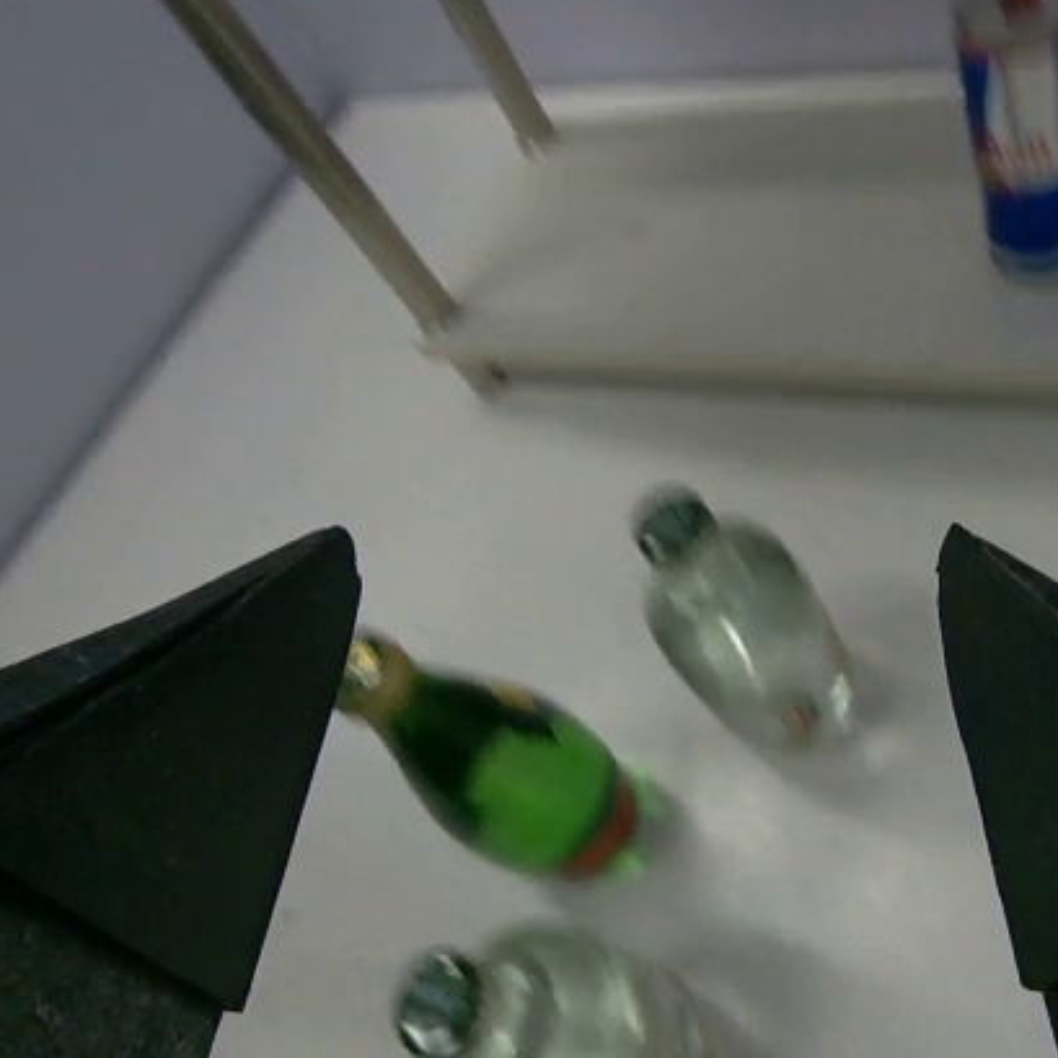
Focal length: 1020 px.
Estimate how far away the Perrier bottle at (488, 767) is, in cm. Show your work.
Actual size ≈ 5.6 cm
Edges: (456, 833), (526, 692)
Size in pixels = √((526 − 456)² + (833 − 692)²) = 157 px
Depth = focal length × actual size / size in pixels = 1020 × 5.6 / 157 = 36.4 cm
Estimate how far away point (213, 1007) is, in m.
0.106
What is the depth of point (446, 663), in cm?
54.9
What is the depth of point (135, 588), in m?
0.670
